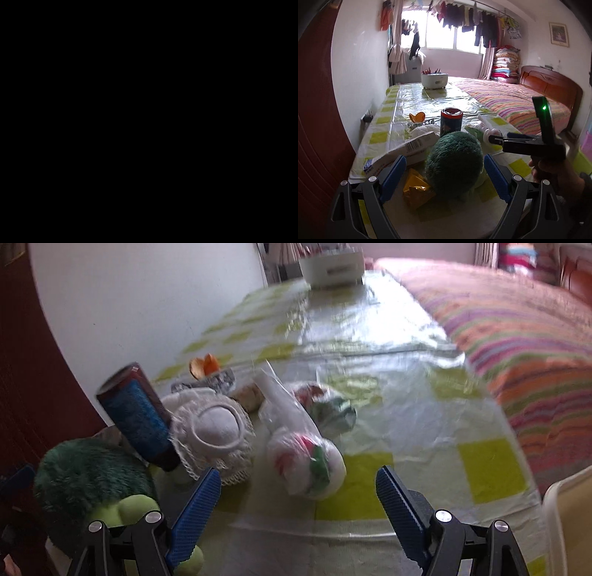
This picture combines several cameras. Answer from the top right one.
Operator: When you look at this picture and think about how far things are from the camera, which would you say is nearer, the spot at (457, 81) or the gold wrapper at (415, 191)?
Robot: The gold wrapper at (415, 191)
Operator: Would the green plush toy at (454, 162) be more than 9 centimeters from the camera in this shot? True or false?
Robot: True
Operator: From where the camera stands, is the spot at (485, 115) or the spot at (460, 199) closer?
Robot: The spot at (460, 199)
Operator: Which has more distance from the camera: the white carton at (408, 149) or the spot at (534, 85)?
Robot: The spot at (534, 85)
